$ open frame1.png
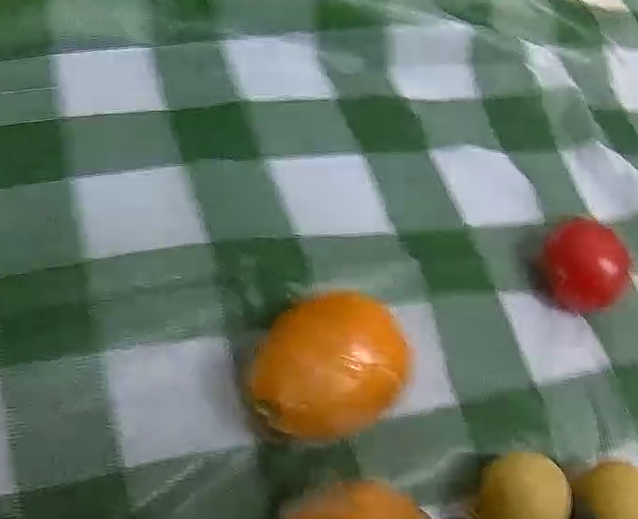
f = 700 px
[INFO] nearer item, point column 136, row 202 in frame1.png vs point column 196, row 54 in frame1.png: point column 136, row 202 in frame1.png
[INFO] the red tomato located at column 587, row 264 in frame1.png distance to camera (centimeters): 21
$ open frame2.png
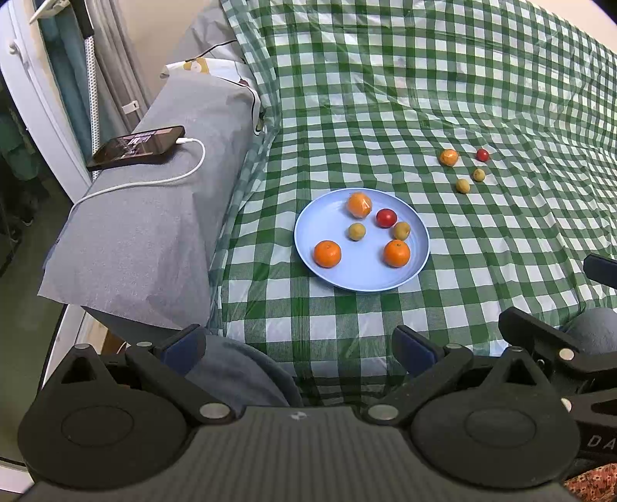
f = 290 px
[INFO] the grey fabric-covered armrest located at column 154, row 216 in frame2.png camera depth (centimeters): 29
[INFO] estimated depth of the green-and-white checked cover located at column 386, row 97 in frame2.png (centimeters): 62
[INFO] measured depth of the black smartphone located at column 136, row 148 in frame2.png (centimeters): 33
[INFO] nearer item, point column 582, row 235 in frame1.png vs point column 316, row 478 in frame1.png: point column 316, row 478 in frame1.png
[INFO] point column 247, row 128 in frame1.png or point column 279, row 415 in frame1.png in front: point column 279, row 415 in frame1.png
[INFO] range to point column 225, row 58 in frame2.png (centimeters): 56
